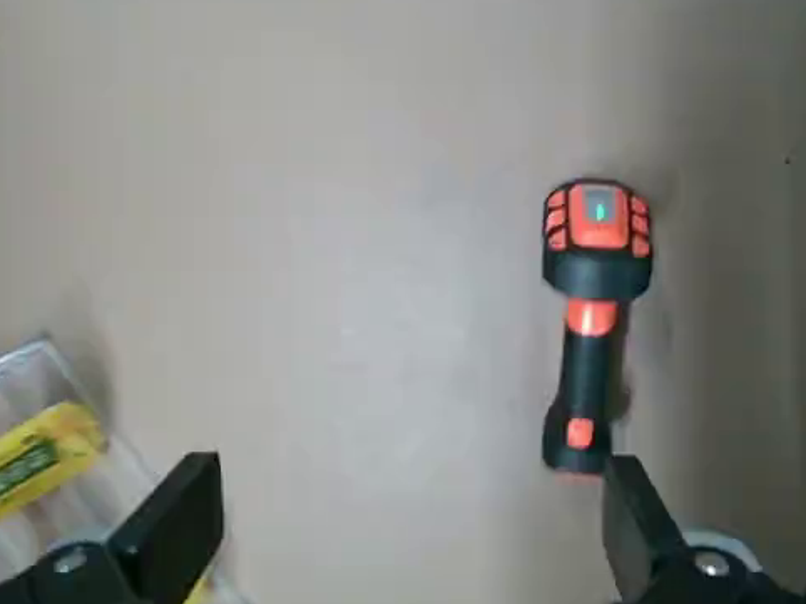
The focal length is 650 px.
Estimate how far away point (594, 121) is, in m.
0.466
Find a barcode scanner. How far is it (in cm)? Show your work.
Position in the image: (589, 322)
Endpoints: (596, 472), (598, 180)
Apparent size = √((598 − 596)² + (472 − 180)²) = 292 px
Physical size ≈ 19.5 cm
Depth = focal length × physical size / apparent size = 650 × 19.5 / 292 = 43.4 cm
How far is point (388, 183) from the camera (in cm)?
49.7
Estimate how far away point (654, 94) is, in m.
0.457
